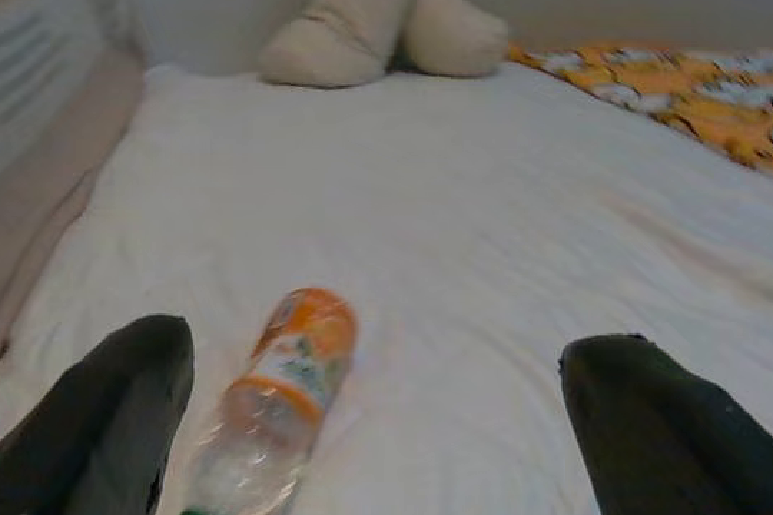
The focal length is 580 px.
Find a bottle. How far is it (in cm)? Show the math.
Position in the image: (271, 429)
Opposite edges: (215, 416), (308, 458)
Size in the image = sqrt((308 - 215)^2 + (458 - 416)^2) = 102 px
Actual size: about 5.8 cm
Distance = focal length * actual size / size in the image = 580 * 5.8 / 102 = 33.0 cm
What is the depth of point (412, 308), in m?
0.457
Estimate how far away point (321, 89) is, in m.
1.008
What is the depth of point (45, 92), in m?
0.654
